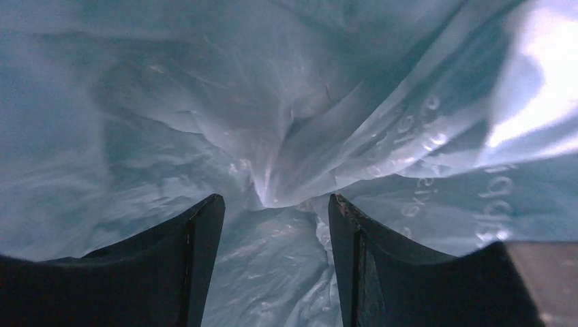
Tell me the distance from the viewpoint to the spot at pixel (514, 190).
0.11 meters
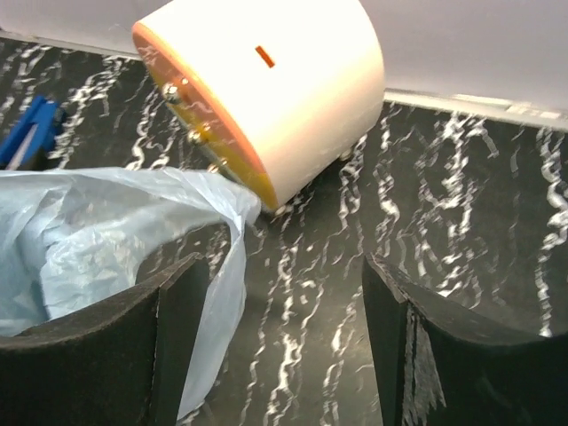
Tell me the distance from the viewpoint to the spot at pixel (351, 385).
0.44 meters
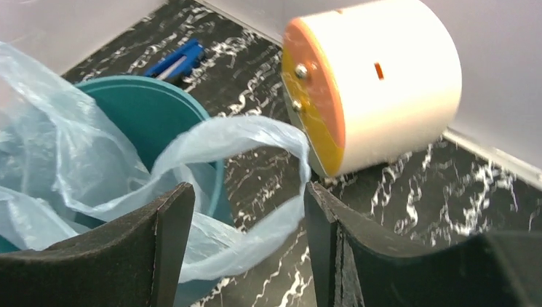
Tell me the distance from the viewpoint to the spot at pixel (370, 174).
0.57 meters
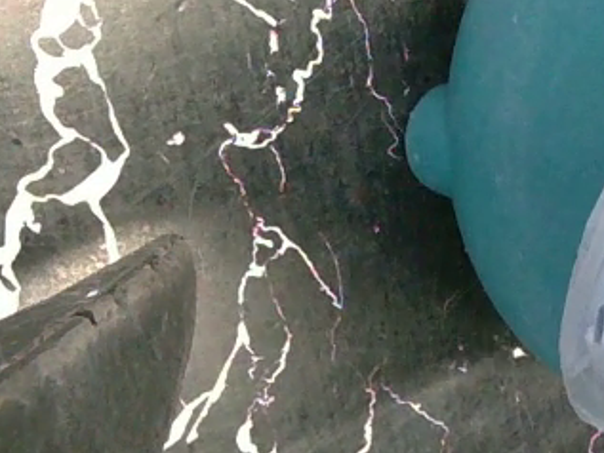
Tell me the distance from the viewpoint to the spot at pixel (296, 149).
0.24 meters
